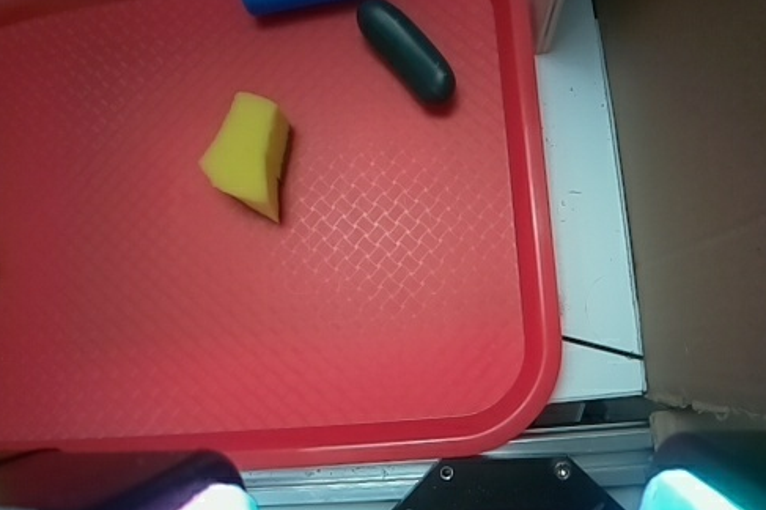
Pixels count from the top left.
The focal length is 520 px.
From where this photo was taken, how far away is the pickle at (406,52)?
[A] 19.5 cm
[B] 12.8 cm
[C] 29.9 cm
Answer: [C]
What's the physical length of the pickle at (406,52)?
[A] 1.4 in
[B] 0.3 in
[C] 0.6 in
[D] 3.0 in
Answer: [D]
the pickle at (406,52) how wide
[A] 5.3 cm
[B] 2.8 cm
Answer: [B]
